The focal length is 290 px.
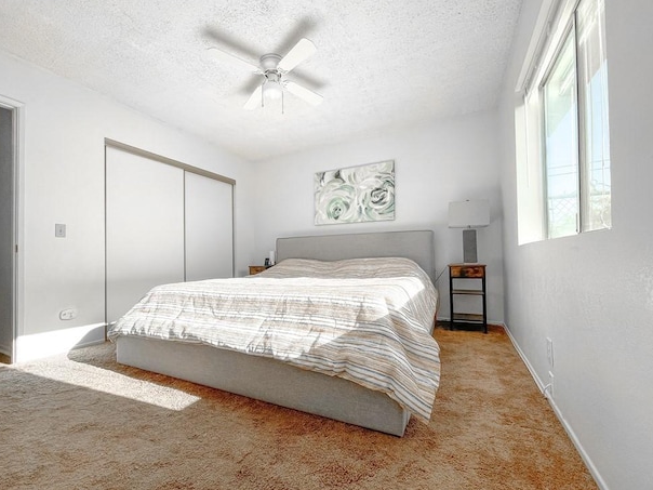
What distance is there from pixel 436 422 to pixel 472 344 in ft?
4.74

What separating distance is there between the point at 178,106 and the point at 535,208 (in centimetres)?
350

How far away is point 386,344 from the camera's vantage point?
4.38 feet

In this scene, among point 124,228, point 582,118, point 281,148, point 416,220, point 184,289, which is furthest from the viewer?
point 281,148

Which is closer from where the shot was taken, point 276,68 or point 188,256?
point 276,68

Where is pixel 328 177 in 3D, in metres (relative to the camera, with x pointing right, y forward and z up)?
(0.02, 4.27, 0.97)

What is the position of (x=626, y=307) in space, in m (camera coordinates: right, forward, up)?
(0.84, 0.84, -0.18)

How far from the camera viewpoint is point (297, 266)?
12.1ft

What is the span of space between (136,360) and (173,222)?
2.02m

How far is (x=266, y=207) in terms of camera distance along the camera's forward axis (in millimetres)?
4813

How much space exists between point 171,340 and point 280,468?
110 cm

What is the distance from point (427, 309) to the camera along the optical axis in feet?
7.32

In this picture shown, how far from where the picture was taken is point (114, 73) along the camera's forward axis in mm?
2618

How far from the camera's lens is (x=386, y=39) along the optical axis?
226 centimetres

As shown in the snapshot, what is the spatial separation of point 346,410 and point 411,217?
9.23ft

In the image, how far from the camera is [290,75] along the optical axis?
2.71 meters

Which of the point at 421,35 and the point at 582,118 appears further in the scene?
the point at 421,35

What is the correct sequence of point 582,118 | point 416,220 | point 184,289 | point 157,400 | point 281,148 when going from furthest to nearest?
point 281,148
point 416,220
point 184,289
point 157,400
point 582,118

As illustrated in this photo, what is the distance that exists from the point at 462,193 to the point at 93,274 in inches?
158

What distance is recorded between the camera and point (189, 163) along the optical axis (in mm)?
3855

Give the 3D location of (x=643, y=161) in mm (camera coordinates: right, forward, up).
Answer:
(809, 764, 212)

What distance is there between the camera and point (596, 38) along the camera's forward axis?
4.07 ft

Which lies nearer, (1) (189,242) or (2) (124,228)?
(2) (124,228)
